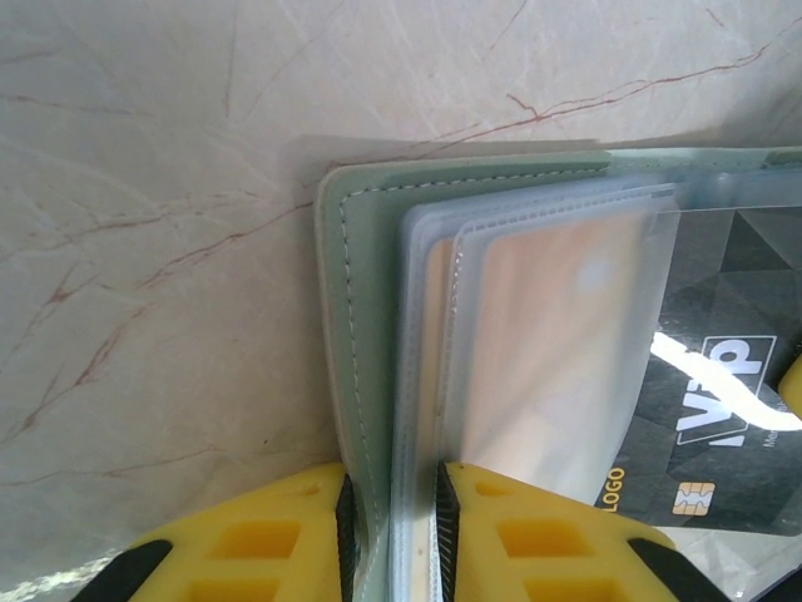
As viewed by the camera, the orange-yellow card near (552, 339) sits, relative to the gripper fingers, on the right.
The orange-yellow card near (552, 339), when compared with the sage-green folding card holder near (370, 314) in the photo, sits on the right.
